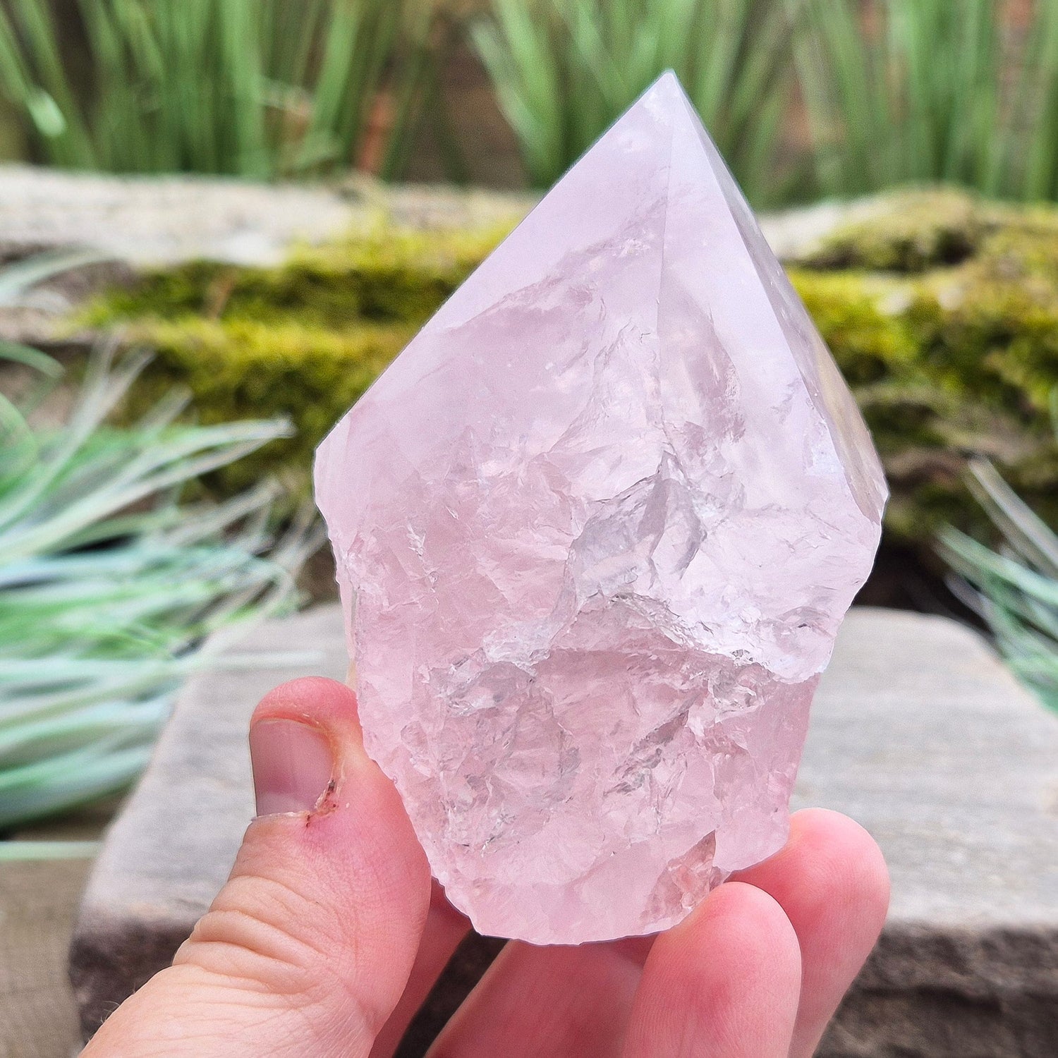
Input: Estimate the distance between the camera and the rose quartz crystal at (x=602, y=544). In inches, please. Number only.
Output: 6.8
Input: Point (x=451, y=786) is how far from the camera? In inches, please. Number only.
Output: 7.1
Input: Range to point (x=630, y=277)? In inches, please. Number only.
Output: 7.0
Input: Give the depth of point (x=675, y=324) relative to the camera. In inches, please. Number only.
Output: 6.9
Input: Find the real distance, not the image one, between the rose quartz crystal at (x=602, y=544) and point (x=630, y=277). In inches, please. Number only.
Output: 1.2
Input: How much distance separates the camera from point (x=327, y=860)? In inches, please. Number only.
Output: 7.1
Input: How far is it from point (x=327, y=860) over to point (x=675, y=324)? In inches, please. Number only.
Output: 2.8
